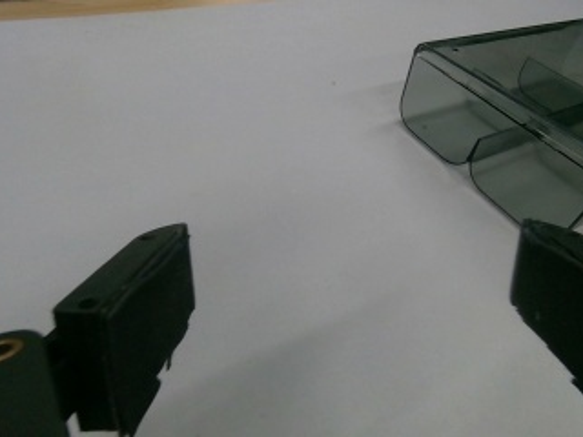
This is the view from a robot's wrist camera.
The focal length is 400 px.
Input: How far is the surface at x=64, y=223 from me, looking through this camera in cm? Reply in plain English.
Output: The depth of the surface at x=64, y=223 is 17.1 cm.
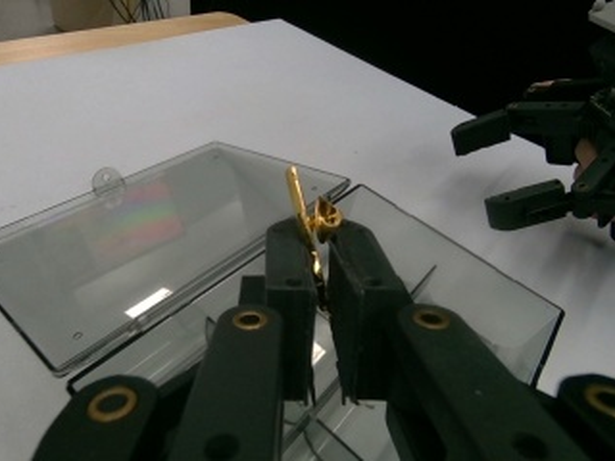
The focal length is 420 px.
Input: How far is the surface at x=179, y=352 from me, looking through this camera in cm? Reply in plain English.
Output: The depth of the surface at x=179, y=352 is 18.3 cm.
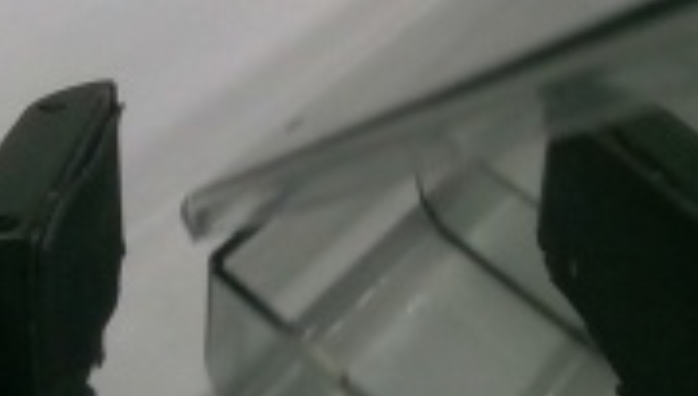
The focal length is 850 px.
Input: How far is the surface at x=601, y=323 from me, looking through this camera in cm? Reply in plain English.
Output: The depth of the surface at x=601, y=323 is 9.1 cm.
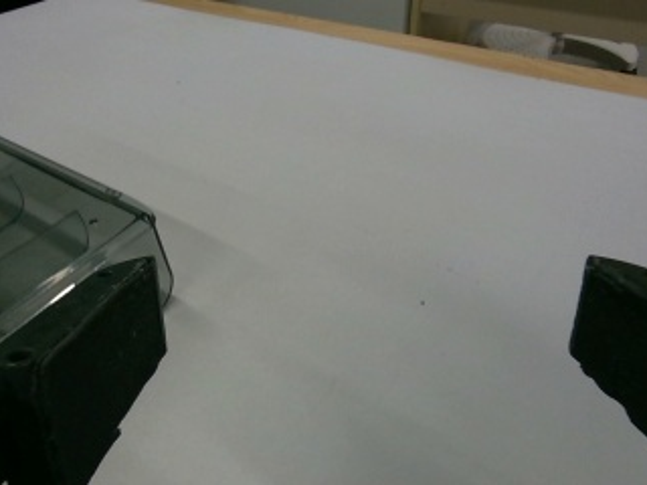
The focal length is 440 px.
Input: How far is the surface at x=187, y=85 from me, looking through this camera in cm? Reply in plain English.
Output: The depth of the surface at x=187, y=85 is 36.8 cm.
